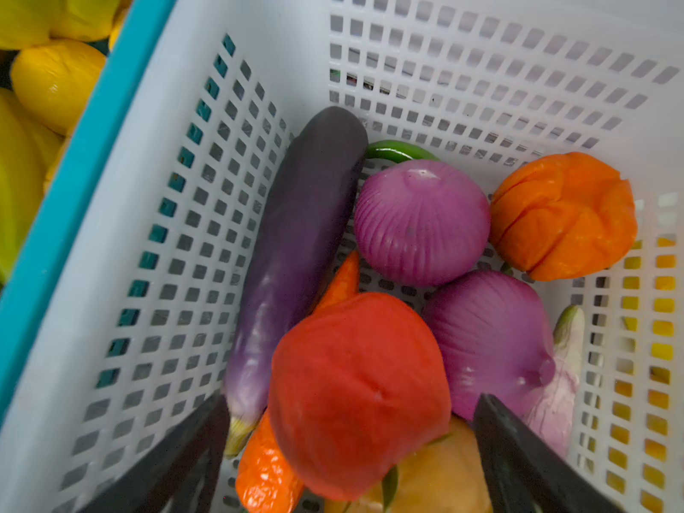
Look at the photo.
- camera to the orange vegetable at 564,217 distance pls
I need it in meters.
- I'd say 0.142 metres.
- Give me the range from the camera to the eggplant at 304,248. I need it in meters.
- It's about 0.160 metres away.
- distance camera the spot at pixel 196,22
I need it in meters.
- Depth: 0.114 metres.
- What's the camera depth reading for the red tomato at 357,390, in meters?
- About 0.099 metres from the camera.
